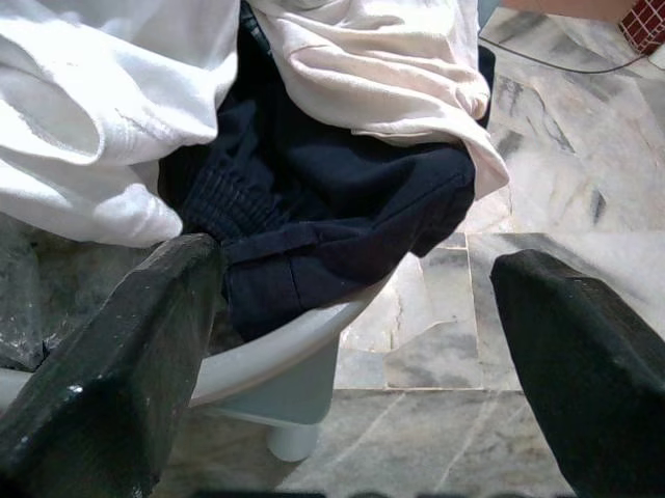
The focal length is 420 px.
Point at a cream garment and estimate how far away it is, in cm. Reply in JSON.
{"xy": [384, 70], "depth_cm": 21.2}
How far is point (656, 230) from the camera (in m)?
1.10
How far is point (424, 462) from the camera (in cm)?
74.6
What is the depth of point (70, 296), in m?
0.21
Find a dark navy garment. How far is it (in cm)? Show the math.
Location: (315, 208)
Edges: (239, 331), (344, 130)
Span in pixels = sqrt((344 - 239)^2 + (331 - 130)^2) = 227 px
Real span ≈ 11.7 cm
Distance from the camera = focal length * real span / span in pixels = 420 * 11.7 / 227 = 21.6 cm
